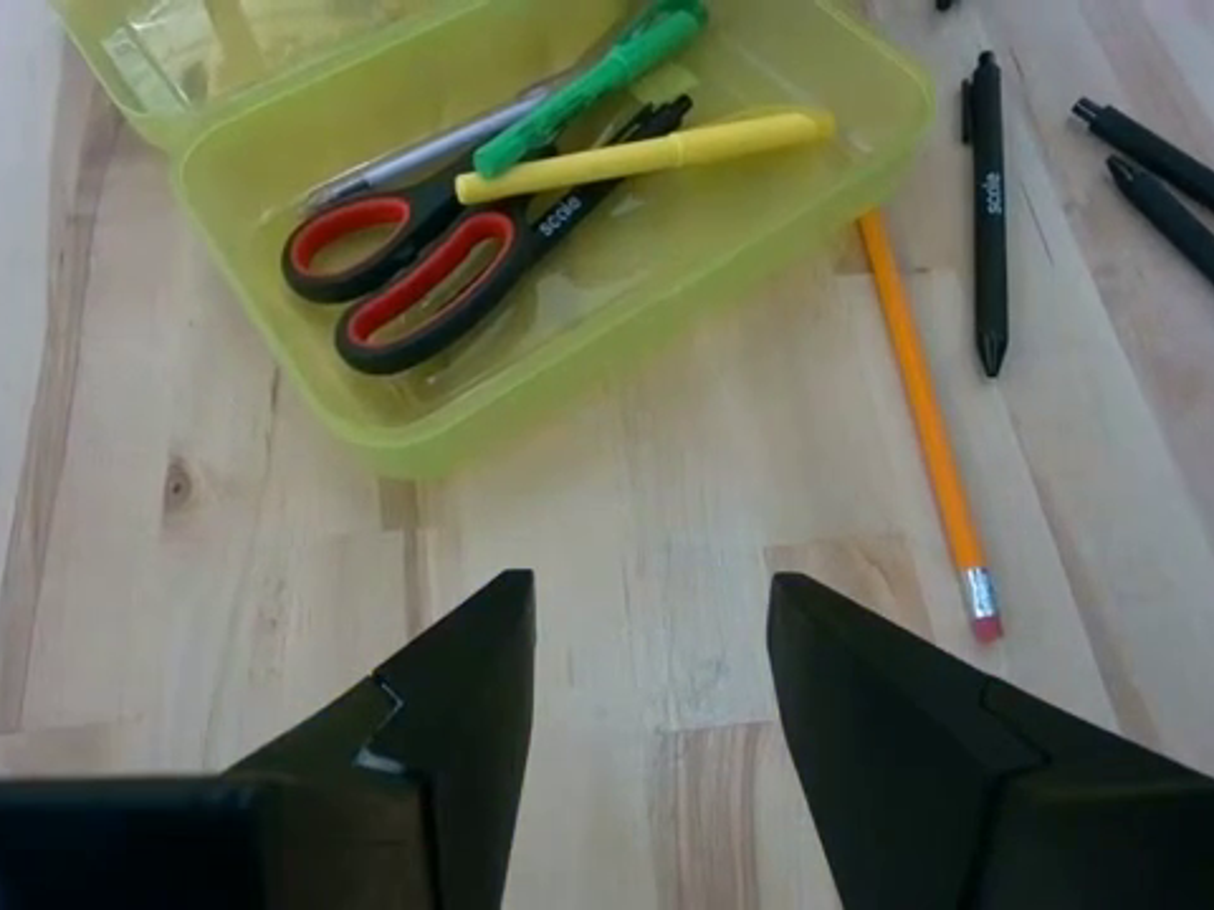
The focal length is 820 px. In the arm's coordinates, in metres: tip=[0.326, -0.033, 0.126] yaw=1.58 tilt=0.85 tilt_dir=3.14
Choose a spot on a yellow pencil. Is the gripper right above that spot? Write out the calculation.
Yellow pencil: pixel (646, 155)
Going straight down, the gripper lands at: (614, 757)
Gap right in the picture ≈ 0.013 m
Gap up in the picture ≈ 0.185 m
Picture right, in the arm's axes = (cos(yaw), sin(yaw)) = (cos(1.58), sin(1.58)) = (-0.009, 1.000)
Picture up, in the arm's axes = (-sin(yaw), cos(yaw)) = (-1.000, -0.009)
Move = gap right · picture right + gap up · picture up = 0.013 · (-0.009, 1.000) + 0.185 · (-1.000, -0.009) = (-0.185, 0.011) m
Target = tip + move = (0.326, -0.033) + (-0.185, 0.011) = (0.141, -0.022) m
Length of the move = √((-0.185)² + 0.011²) = 0.185 m
Lined up (within 0.02 m)? 0.185 ≥ 0.02, so no
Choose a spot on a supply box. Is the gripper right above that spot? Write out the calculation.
Supply box: pixel (519, 380)
Going straight down, the gripper lands at: (614, 757)
Gap right in the picture ≈ -0.027 m
Gap up in the picture ≈ 0.100 m
Picture right, in the arm's axes = (cos(yaw), sin(yaw)) = (cos(1.58), sin(1.58)) = (-0.009, 1.000)
Picture up, in the arm's axes = (-sin(yaw), cos(yaw)) = (-1.000, -0.009)
Move = gap right · picture right + gap up · picture up = -0.027 · (-0.009, 1.000) + 0.100 · (-1.000, -0.009) = (-0.100, -0.028) m
Target = tip + move = (0.326, -0.033) + (-0.100, -0.028) = (0.226, -0.061) m
Length of the move = √((-0.100)² + (-0.028)²) = 0.104 m
Lined up (within 0.02 m)? 0.104 ≥ 0.02, so no
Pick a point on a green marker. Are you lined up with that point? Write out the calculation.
Green marker: pixel (610, 61)
Going straight down, the gripper lands at: (614, 757)
Gap right in the picture ≈ 0.002 m
Gap up in the picture ≈ 0.232 m
Picture right, in the arm's axes = (cos(yaw), sin(yaw)) = (cos(1.58), sin(1.58)) = (-0.009, 1.000)
Picture up, in the arm's axes = (-sin(yaw), cos(yaw)) = (-1.000, -0.009)
Move = gap right · picture right + gap up · picture up = 0.002 · (-0.009, 1.000) + 0.232 · (-1.000, -0.009) = (-0.232, 0.000) m
Target = tip + move = (0.326, -0.033) + (-0.232, 0.000) = (0.094, -0.033) m
Length of the move = √((-0.232)² + 0.000²) = 0.232 m
Lined up (within 0.02 m)? 0.232 ≥ 0.02, so no
